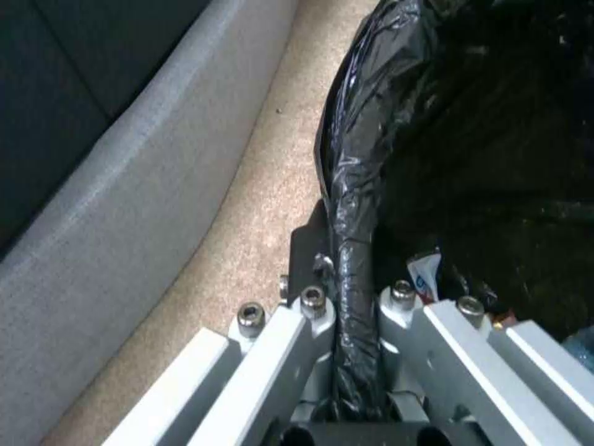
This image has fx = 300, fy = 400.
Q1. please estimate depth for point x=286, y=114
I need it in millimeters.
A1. About 594 mm.

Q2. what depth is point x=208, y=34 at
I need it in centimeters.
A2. Depth: 41.3 cm.

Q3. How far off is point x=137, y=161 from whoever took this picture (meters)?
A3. 0.335 m or so.

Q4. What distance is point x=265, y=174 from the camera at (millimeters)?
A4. Roughly 527 mm.

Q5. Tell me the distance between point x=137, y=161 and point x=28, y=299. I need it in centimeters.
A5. roughly 14.3 cm

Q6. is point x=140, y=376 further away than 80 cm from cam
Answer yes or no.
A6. no

